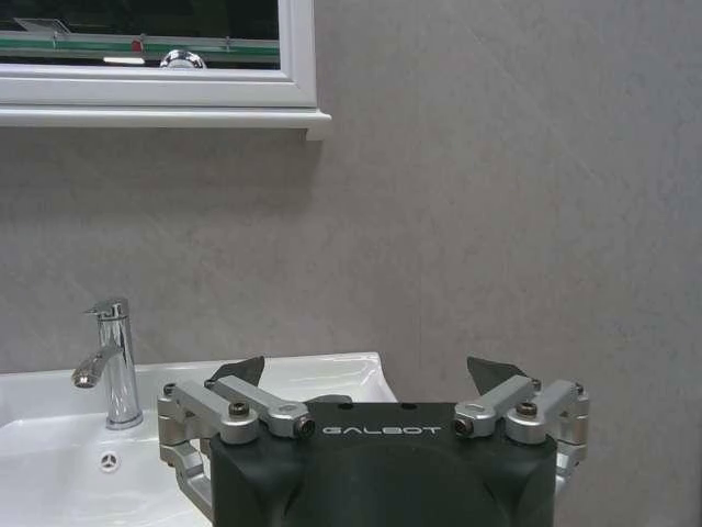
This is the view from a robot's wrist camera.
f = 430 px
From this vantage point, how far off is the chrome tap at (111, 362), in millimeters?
Approx. 618 millimeters
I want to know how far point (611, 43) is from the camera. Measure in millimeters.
Approx. 772 millimeters
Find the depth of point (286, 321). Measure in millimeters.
Approx. 735 millimeters
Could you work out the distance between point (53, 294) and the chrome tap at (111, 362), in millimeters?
Approx. 170 millimeters
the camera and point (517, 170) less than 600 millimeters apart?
No
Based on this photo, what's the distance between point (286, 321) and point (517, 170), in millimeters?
Approx. 489 millimeters
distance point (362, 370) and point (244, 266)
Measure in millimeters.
Approx. 264 millimeters
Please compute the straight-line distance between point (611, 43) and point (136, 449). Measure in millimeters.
Approx. 1036 millimeters
